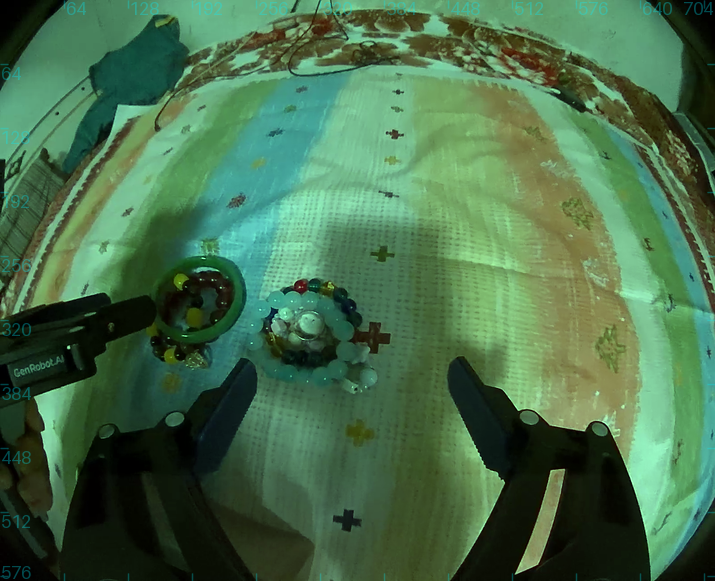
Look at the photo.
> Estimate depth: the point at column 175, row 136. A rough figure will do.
32 cm
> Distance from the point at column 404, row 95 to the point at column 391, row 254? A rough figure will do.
27 cm
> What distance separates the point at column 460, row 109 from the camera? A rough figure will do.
28 cm
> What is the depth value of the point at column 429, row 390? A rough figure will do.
15 cm
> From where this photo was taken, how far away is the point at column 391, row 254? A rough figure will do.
19 cm
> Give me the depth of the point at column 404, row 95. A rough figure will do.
30 cm
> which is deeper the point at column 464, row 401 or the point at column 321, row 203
The point at column 321, row 203
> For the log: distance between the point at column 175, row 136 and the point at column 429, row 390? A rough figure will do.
49 cm
